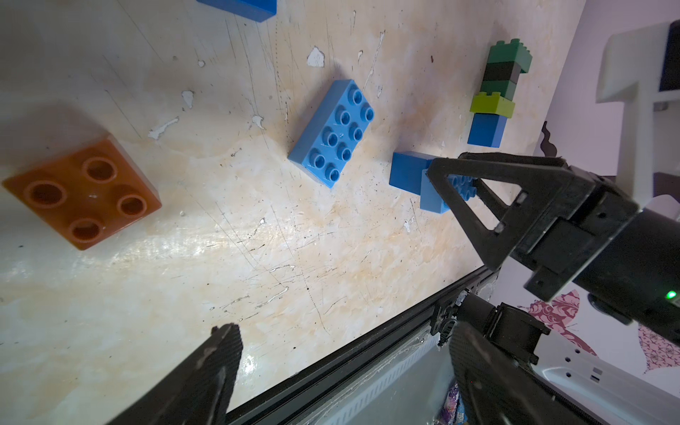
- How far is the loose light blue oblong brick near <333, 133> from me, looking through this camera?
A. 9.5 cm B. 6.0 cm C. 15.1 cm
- C. 15.1 cm
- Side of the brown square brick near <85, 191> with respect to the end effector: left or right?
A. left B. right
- A. left
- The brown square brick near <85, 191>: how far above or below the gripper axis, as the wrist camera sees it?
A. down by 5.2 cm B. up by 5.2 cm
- B. up by 5.2 cm
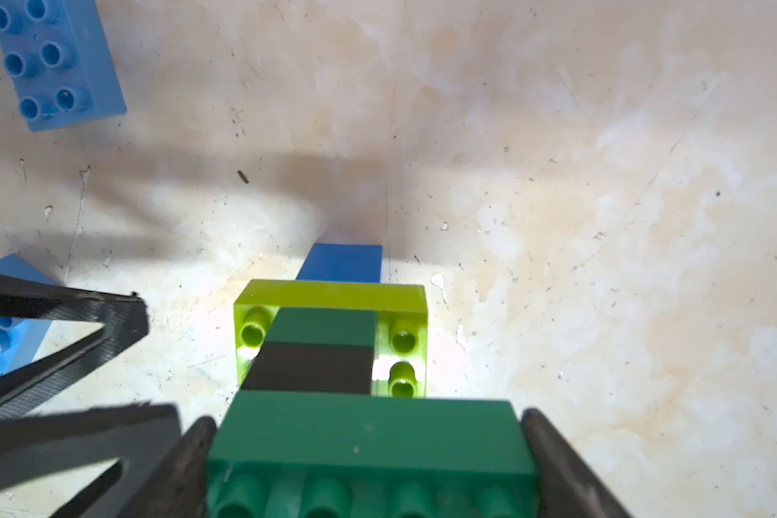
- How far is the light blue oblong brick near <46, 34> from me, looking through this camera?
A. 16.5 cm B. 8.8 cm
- A. 16.5 cm
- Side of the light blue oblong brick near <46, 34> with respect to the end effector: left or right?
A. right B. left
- B. left
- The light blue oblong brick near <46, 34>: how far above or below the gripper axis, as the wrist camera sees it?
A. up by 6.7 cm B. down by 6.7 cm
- A. up by 6.7 cm
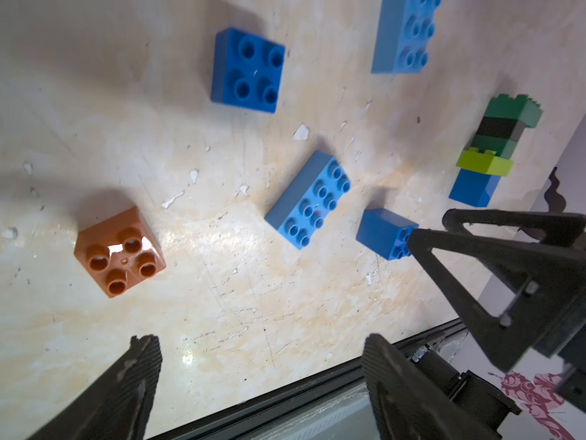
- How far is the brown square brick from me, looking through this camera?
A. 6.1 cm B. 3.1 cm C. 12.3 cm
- C. 12.3 cm
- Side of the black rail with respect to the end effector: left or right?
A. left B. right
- B. right
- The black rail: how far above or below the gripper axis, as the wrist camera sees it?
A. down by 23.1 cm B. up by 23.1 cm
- A. down by 23.1 cm
